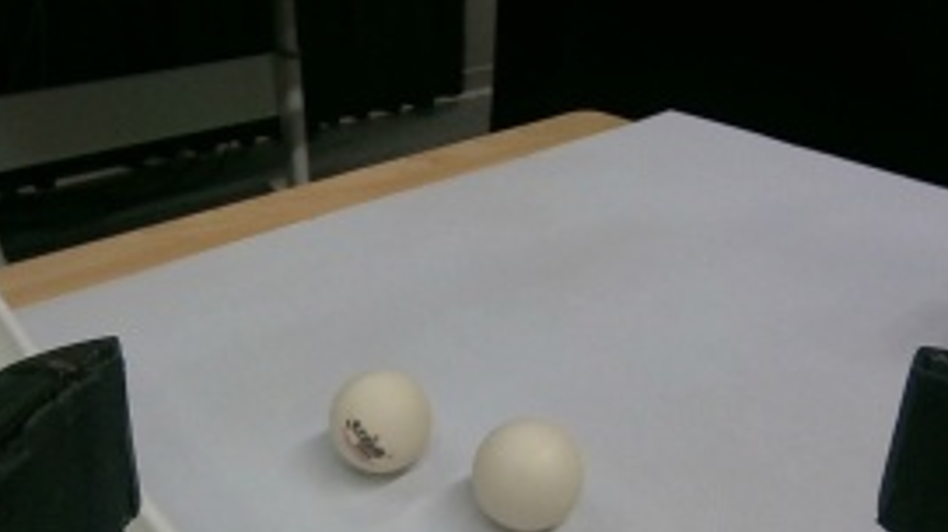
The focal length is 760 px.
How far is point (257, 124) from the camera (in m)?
2.331
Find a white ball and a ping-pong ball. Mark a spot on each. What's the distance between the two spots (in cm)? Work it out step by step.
White ball: pixel (526, 460), depth ~ 26.0 cm
Ping-pong ball: pixel (379, 411), depth ~ 28.4 cm
Offset across the image ~ 5.4 cm
Depth offset = 28.4 - 26.0 = 2.4 cm
Straight-line distance = sqrt(offset across the image**2 + depth offset**2) = sqrt(5.4**2 + 2.4**2) = 5.9 cm
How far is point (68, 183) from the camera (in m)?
2.106
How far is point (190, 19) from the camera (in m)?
1.920
